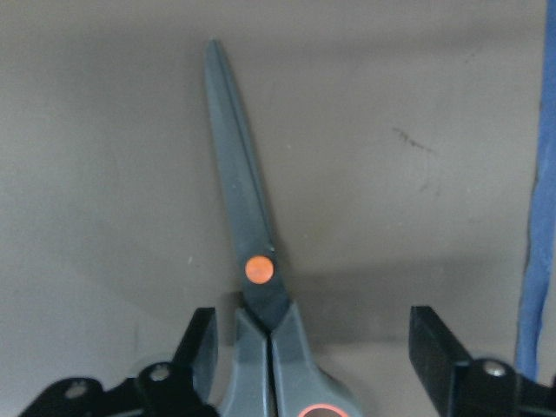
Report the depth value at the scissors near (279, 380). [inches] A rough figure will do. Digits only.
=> 6
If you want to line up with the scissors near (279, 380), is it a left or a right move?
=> left
